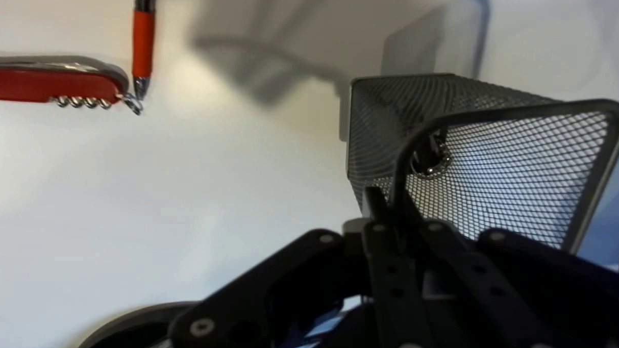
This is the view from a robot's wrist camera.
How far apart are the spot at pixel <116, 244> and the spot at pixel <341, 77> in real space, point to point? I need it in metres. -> My estimate is 0.212 m.
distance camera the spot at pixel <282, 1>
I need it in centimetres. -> Close to 23.3 cm.
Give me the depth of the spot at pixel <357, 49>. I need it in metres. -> Close to 0.254 m.
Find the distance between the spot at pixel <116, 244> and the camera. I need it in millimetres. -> Looks like 292 mm.
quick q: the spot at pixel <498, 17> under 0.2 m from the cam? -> No
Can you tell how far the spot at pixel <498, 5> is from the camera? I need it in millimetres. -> About 257 mm.
